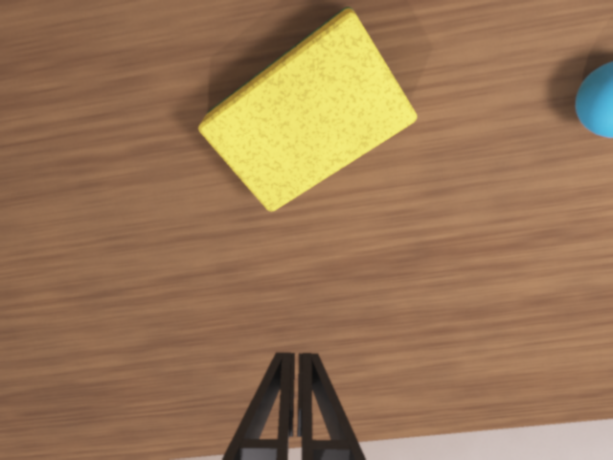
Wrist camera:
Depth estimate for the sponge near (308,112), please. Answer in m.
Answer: Depth: 0.273m.
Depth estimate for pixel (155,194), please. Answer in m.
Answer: Depth: 0.334m.
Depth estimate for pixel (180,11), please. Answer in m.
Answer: Depth: 0.272m.
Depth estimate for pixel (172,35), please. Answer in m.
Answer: Depth: 0.279m.
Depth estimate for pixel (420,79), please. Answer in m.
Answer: Depth: 0.289m.
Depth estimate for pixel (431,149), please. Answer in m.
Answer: Depth: 0.313m.
